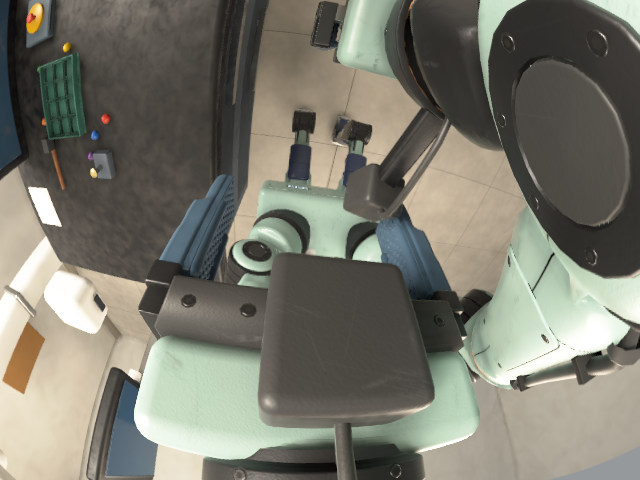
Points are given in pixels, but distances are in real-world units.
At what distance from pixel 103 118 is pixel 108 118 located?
13 millimetres

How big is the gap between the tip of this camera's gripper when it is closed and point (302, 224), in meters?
0.460

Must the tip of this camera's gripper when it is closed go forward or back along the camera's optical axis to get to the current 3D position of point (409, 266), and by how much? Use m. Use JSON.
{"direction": "back", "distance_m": 0.044}

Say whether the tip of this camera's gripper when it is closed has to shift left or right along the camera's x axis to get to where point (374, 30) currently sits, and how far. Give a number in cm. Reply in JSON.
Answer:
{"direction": "right", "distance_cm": 3.0}

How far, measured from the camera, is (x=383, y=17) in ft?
0.257

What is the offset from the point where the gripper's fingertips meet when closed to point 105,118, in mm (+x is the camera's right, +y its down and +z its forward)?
(-501, -265, 242)

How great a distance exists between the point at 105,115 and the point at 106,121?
0.016 metres

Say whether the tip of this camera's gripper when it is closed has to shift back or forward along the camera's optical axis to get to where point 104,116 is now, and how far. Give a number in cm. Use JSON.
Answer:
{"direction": "forward", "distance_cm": 23.9}

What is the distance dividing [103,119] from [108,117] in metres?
0.014

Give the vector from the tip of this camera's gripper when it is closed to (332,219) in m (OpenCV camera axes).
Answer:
(0.038, -0.030, 0.490)

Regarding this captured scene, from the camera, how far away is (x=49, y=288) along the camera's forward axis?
0.651 m

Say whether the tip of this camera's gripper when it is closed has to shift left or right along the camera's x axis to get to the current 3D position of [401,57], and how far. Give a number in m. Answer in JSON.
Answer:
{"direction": "right", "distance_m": 0.035}

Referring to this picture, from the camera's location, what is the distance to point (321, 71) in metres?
1.028

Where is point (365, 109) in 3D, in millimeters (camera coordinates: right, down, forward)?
(231, -663, 1159)

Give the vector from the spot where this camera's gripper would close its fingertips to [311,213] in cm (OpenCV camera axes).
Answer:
(-1.5, -4.5, 48.0)

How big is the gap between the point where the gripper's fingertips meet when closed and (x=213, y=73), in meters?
0.446

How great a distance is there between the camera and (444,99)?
2.50 inches

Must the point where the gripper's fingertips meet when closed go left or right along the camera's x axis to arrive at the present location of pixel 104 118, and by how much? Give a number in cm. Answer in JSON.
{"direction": "left", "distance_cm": 50.3}

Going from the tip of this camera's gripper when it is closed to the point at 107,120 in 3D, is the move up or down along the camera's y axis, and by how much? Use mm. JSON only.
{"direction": "up", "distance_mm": 263}

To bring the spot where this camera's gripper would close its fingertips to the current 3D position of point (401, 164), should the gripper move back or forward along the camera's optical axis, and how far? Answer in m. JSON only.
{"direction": "back", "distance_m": 0.047}
